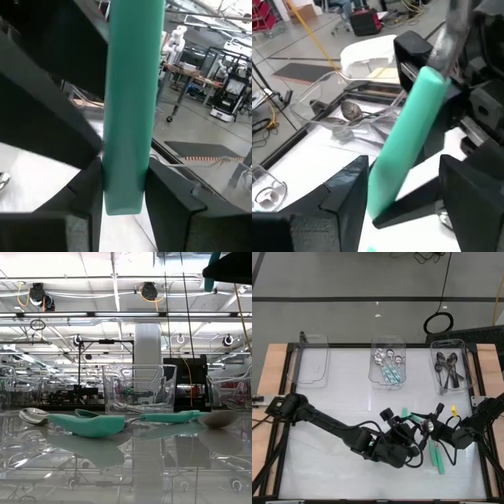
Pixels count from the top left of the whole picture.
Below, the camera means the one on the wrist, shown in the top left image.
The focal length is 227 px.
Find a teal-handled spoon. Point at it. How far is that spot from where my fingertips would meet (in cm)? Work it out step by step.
Where the fingertips would meet: pixel (121, 165), depth ≈ 10.9 cm
Teal-handled spoon: pixel (134, 83), depth ≈ 8.2 cm
Ahead = object depth - fingertip depth = 8.2 - 10.9 = -2.7 cm
Right of the fingertips ≈ 0.2 cm
Down from the fingertips ≈ -3.4 cm
Total distance = √(ahead² + right² + down²) = √((-2.7)² + 0.2² + (-3.4)²) = 4.3 cm
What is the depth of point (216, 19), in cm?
517.3
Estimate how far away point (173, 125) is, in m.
4.061
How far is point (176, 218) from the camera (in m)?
0.066
